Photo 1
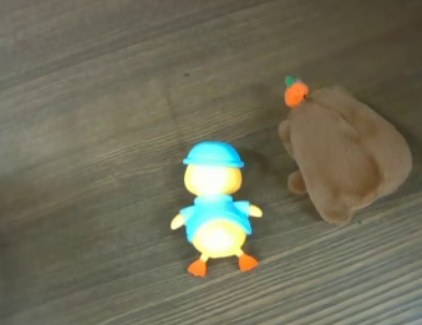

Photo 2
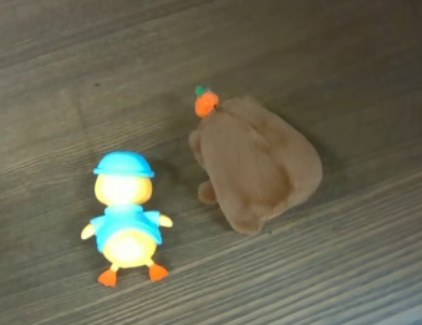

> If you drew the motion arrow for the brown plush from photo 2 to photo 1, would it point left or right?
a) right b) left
a
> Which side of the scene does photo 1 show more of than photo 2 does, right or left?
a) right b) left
b
